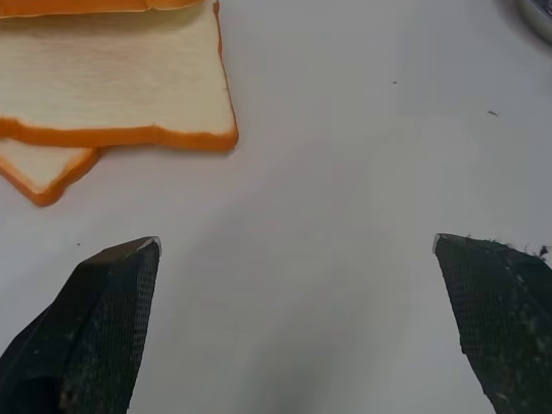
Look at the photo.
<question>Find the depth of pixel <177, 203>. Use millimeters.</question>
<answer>Measured from the camera, pixel <177, 203> is 192 millimeters away.</answer>
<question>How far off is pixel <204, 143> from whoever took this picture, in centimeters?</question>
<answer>Pixel <204, 143> has a depth from the camera of 20 centimeters.</answer>
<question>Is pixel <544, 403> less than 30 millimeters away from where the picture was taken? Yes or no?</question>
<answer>No</answer>
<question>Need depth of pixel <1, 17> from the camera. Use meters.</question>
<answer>Relative to the camera, pixel <1, 17> sits at a depth of 0.19 meters.</answer>
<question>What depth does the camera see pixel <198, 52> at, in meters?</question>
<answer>Along the camera's viewing axis, pixel <198, 52> is 0.22 meters out.</answer>
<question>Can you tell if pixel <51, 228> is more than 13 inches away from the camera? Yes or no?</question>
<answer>No</answer>
